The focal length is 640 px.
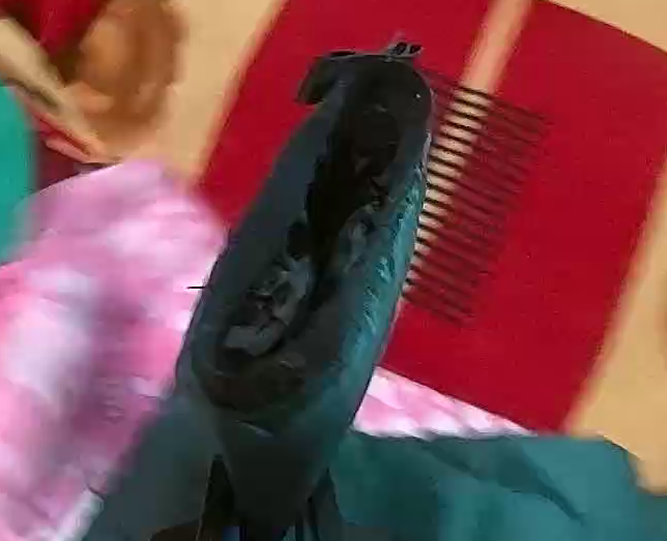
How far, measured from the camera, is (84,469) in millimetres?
240

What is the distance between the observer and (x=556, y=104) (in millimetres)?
370

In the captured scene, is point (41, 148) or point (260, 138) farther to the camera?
point (260, 138)

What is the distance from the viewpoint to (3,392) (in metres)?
0.231

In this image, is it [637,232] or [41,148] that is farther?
[637,232]

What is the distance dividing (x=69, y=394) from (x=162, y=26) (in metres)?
0.252

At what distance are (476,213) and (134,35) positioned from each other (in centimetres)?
24.6

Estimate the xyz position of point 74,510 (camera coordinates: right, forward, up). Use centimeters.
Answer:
(-10.3, 22.7, -9.5)

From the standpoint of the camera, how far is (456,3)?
0.378 m

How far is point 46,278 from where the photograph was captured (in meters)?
0.266

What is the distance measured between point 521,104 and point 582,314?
5.17 inches

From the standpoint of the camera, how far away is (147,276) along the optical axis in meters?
0.309

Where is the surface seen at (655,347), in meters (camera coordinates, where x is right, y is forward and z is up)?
(0.197, 0.353, -0.042)

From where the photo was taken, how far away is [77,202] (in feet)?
0.963

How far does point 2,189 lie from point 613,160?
13.50 inches

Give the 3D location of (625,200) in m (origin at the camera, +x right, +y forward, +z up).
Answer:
(0.178, 0.359, 0.045)

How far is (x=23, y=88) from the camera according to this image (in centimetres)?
31.9

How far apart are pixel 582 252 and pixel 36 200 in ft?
0.990

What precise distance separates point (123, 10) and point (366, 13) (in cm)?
15.9

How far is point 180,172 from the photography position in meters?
0.384

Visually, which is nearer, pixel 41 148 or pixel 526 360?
pixel 41 148
